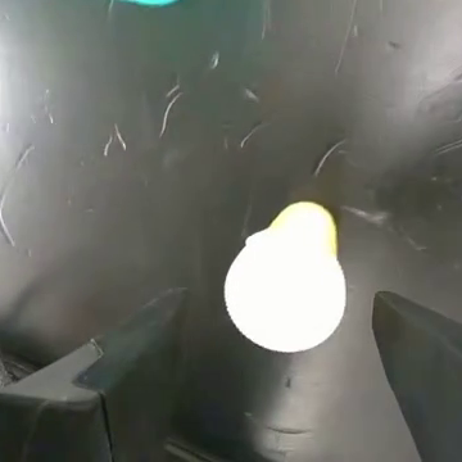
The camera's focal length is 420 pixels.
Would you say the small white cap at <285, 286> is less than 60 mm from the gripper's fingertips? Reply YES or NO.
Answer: YES
